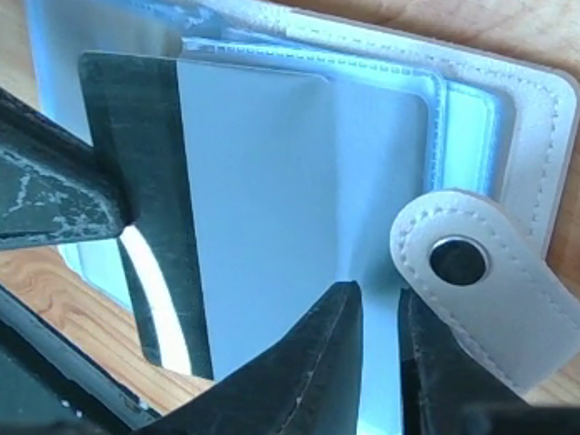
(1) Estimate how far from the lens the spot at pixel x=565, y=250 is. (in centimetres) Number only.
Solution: 12.8
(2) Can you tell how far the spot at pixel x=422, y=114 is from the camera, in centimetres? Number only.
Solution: 13.0
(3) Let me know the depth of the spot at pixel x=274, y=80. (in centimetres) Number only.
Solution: 14.3
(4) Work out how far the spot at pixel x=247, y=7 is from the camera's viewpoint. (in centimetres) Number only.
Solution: 15.4
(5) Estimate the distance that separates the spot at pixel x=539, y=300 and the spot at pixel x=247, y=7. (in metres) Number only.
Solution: 0.085
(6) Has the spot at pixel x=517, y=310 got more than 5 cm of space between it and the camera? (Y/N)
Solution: Y
